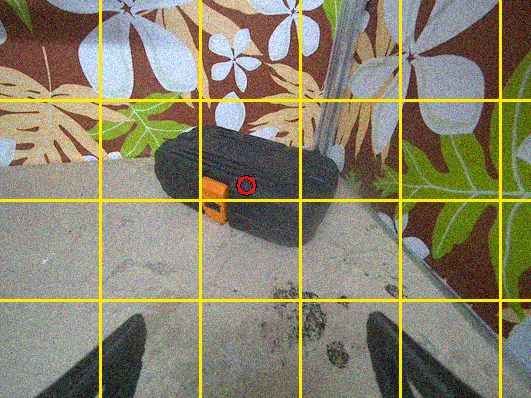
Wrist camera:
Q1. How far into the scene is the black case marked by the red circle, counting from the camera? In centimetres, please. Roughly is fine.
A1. 25 centimeters.

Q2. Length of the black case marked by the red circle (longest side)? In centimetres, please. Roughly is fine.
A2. 24 centimeters.

